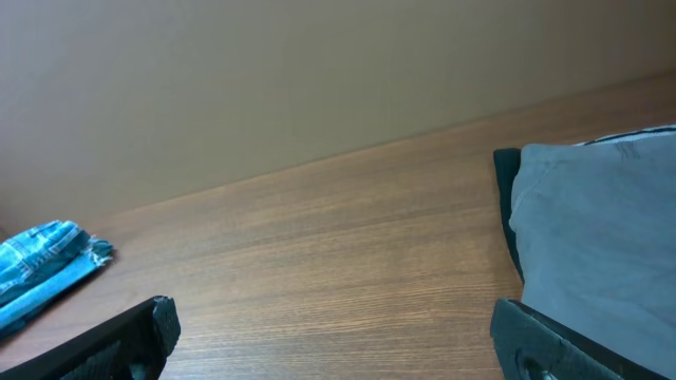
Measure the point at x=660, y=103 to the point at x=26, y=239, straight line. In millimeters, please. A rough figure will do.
1015
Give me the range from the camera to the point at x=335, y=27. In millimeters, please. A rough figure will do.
519
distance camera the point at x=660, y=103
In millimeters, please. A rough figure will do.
440
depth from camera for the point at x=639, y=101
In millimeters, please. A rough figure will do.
460
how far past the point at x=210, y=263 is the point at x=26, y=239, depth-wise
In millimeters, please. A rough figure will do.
138
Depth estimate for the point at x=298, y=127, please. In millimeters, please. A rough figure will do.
618
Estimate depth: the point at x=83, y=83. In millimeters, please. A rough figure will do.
617
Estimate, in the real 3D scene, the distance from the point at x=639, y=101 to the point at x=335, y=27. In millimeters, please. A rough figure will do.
435
